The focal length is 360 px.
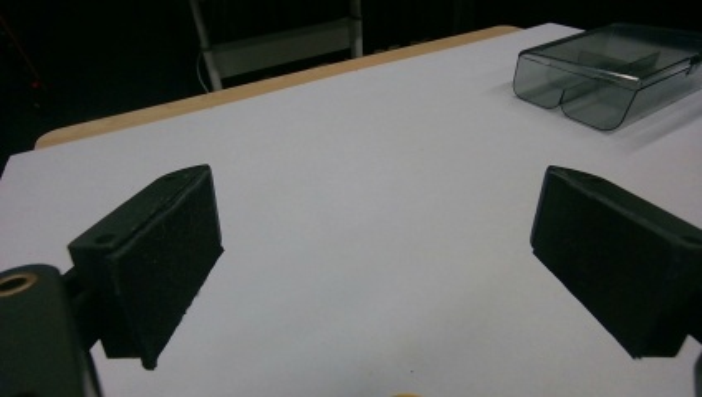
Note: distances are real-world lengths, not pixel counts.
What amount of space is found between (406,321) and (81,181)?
1.035ft

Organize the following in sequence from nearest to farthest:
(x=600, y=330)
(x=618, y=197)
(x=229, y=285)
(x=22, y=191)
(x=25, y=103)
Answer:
(x=618, y=197) < (x=600, y=330) < (x=229, y=285) < (x=22, y=191) < (x=25, y=103)

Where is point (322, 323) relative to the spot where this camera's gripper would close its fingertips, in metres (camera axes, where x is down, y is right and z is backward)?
(0.067, -0.026, -0.088)

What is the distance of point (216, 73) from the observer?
164.4cm

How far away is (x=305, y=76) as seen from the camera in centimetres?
54.3

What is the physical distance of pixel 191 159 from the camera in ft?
1.13

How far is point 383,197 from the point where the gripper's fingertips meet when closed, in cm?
17.3

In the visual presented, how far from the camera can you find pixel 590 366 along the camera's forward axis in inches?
6.85

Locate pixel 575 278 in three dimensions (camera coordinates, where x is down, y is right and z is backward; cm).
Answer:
(2.0, 5.5, -8.7)

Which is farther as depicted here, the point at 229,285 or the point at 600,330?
the point at 229,285

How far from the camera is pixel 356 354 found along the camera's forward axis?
0.18 meters

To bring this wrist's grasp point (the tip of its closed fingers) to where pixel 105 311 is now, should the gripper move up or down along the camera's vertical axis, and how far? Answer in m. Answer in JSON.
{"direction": "down", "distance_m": 0.018}

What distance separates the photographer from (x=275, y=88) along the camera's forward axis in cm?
51.2

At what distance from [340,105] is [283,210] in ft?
0.63

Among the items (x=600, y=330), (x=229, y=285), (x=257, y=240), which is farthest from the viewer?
(x=257, y=240)

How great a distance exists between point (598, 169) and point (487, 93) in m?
0.17

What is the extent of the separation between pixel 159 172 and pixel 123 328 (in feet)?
0.99

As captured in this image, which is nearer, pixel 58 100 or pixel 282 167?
pixel 282 167

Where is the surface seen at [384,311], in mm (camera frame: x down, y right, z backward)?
(64, 19, -204)

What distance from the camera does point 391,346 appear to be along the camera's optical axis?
0.615ft

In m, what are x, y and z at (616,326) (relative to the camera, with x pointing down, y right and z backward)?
(0.028, 0.057, -0.077)

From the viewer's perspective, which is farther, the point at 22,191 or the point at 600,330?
the point at 22,191

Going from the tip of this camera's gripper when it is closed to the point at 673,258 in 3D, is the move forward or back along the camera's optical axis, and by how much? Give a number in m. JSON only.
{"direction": "back", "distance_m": 0.048}

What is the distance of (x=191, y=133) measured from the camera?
1.270ft

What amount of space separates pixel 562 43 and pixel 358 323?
1.360 ft

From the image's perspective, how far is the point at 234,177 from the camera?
12.48 inches

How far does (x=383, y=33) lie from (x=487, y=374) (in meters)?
2.17
